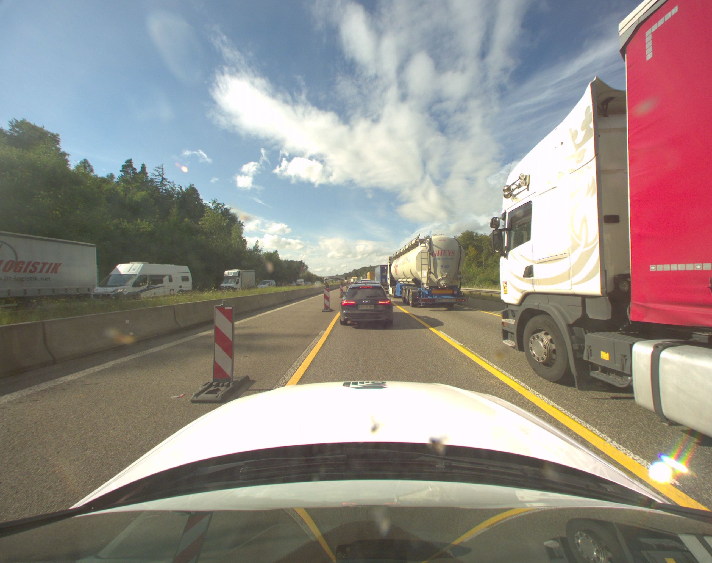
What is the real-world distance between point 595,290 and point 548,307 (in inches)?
30.8

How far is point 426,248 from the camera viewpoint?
1311 cm

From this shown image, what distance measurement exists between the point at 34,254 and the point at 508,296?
22315 mm

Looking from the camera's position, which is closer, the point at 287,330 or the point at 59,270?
the point at 287,330

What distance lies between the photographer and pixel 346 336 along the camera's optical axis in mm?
8251

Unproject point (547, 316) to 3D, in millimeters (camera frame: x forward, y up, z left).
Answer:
(4056, -541, -2832)

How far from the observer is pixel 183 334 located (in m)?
7.81

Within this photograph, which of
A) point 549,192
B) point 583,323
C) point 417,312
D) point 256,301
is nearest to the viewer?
point 583,323

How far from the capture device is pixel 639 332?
3.28m

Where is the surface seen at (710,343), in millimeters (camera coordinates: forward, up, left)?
(2361, -554, -3096)

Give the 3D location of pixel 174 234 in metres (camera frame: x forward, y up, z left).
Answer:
(41.62, 6.99, 29.22)

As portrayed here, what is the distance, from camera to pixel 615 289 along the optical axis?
3.19m

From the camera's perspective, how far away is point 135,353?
5.84 meters

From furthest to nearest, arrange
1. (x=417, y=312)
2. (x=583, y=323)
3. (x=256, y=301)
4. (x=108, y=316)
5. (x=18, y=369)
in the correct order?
(x=256, y=301) → (x=417, y=312) → (x=108, y=316) → (x=18, y=369) → (x=583, y=323)

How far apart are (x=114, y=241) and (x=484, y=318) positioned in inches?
1543

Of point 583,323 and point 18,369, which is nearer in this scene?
point 583,323

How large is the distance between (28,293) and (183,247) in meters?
29.9

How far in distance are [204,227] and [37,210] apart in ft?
89.1

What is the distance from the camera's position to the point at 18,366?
4.65 m

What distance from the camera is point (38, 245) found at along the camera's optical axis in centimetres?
1449

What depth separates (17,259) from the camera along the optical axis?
1363 cm

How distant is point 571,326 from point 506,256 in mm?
1931
